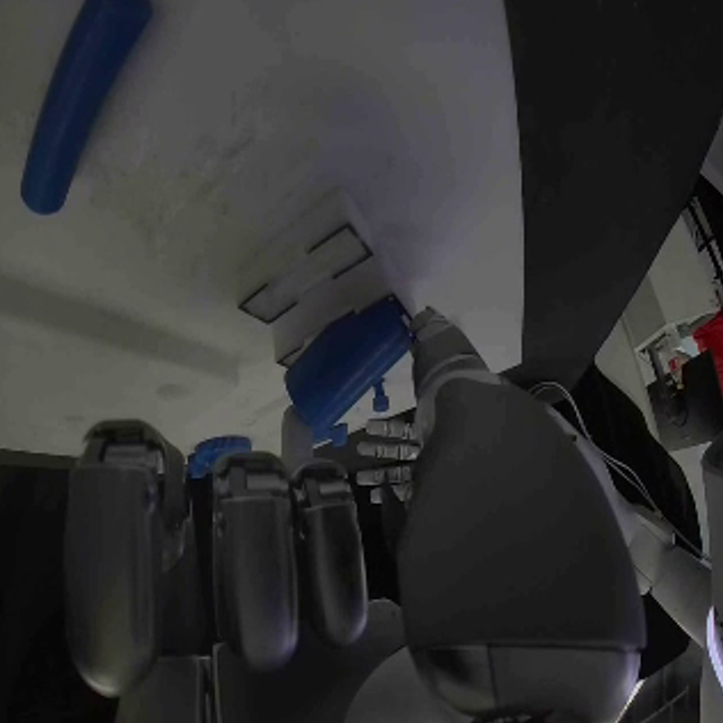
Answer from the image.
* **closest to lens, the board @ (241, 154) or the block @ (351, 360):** board
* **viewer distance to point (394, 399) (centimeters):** 30.5
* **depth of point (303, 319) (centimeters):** 14.0
